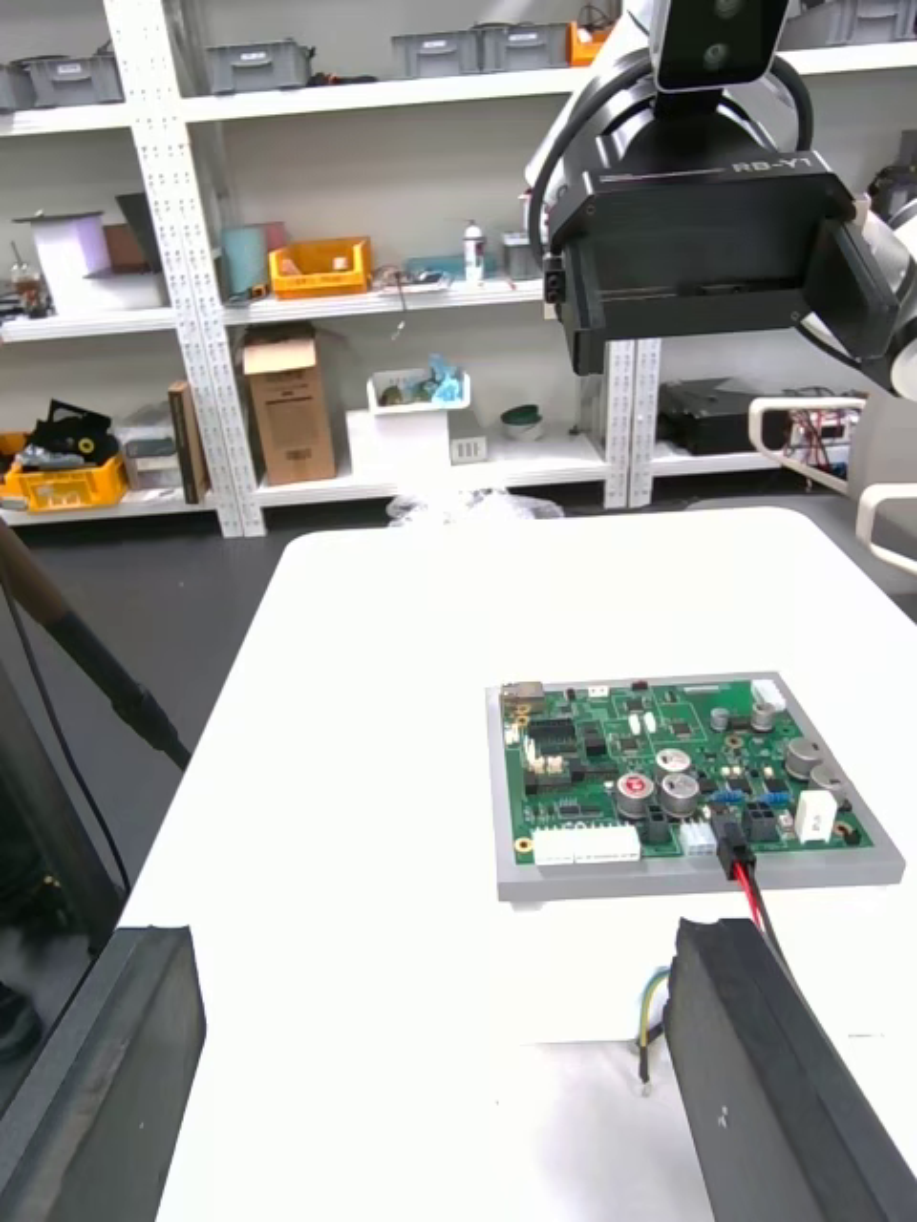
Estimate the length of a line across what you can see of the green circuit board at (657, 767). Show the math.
Physical size ≈ 17.8 cm
Edge pixels: (507, 774), (832, 761)
Size in the image = √((832 − 507)² + (774 − 761)²) = 325 px
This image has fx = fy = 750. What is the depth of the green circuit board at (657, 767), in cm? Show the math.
Distance = focal length × physical size / size in the image = 750 × 17.8 / 325 = 41.1 cm
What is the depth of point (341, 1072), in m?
0.435
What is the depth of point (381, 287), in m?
2.375
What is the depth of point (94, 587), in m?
2.364
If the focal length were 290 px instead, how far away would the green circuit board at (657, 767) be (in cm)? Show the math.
Distance = focal length × physical size / size in the image = 290 × 17.8 / 325 = 15.9 cm
